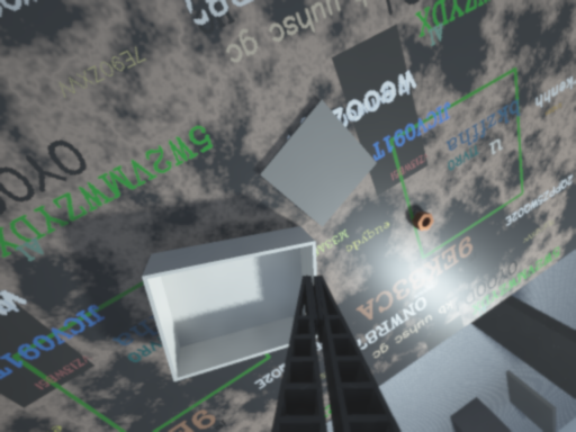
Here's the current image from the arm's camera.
Camera-to-spot at 545,20 range, in cm? Answer: Around 27.0 cm.
Looking at this photo, is the tile at 318,164 farther from the camera than the nut at 424,222? Answer: No.
How far is the tray at 227,297 from me, looking through this camera, in cm? Answer: Around 25.6 cm.
Can you measure the spot at 7,59 to the spot at 53,387, in cm? Answer: Around 26.6 cm.
Can you tell how far the spot at 127,96 is from the camera, in cm? Answer: Around 18.5 cm.
camera to the spot at 262,378 distance pls
Report lengths in cm. Answer: Around 30.7 cm.
Depth to the spot at 7,59, please. Report lengths in cm. Answer: Around 16.1 cm.
